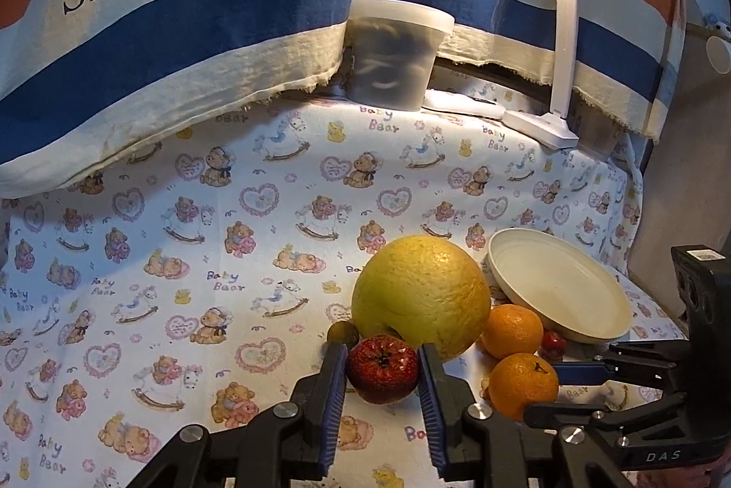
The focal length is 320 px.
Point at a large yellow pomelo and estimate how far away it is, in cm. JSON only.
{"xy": [420, 289], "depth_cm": 17.1}
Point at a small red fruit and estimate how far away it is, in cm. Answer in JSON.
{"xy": [380, 368], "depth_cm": 10.6}
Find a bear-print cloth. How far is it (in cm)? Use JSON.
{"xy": [161, 294], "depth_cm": 22.7}
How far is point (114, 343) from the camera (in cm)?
17.4
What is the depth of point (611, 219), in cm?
42.3
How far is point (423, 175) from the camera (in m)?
0.302
